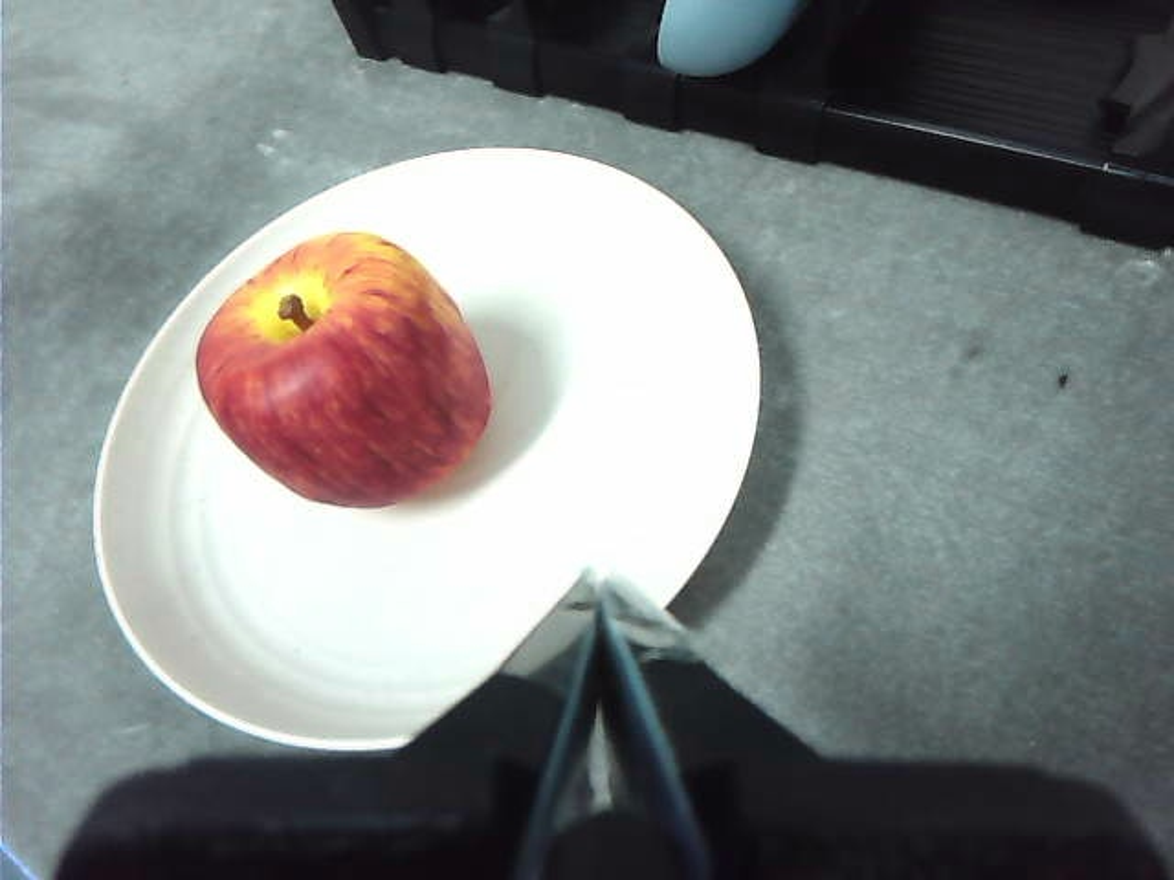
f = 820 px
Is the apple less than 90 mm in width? Yes
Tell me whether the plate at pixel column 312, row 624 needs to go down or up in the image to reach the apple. up
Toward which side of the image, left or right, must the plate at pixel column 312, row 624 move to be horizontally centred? right
